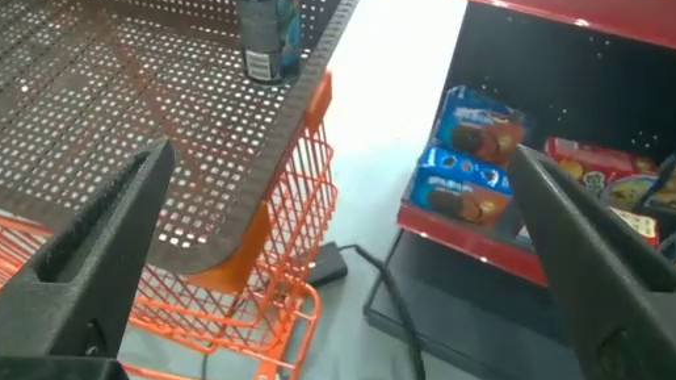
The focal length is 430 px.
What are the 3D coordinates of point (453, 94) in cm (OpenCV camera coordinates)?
(19.9, -16.6, 75.6)

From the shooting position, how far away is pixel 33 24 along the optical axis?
0.509 m

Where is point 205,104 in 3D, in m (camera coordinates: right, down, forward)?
(-0.143, -0.092, 0.449)

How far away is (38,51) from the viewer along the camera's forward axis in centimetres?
48.1

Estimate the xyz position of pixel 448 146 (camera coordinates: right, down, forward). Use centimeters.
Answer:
(19.1, -7.6, 76.7)

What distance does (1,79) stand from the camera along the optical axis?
0.453 m

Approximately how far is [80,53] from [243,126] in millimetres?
238

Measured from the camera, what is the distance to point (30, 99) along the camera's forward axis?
17.29 inches

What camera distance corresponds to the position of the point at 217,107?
0.447 m

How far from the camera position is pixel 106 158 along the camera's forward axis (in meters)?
0.398

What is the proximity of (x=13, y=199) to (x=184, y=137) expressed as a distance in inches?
6.48

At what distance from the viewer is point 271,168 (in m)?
0.290

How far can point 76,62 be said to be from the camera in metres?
0.475

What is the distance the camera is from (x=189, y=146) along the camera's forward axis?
0.412 m

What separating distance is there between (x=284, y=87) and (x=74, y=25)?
29.7 cm
